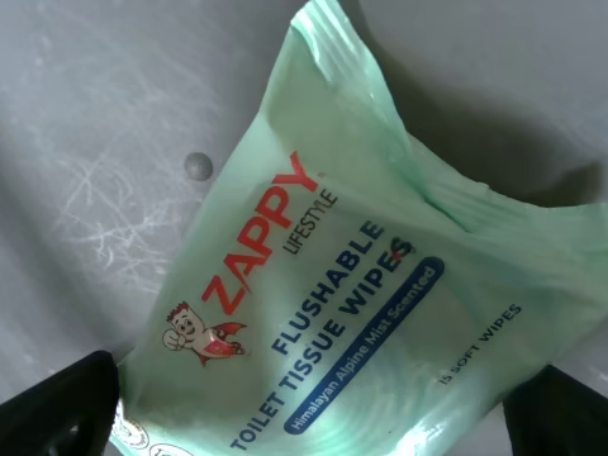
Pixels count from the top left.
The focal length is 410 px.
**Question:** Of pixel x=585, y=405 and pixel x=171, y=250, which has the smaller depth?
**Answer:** Pixel x=585, y=405

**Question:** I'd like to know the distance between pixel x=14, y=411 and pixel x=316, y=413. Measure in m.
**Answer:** Around 0.053m

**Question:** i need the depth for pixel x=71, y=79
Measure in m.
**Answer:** Around 0.092m

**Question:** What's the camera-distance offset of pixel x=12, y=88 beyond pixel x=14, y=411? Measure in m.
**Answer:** Around 0.027m

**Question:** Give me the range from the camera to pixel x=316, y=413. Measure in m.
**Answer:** Around 0.082m

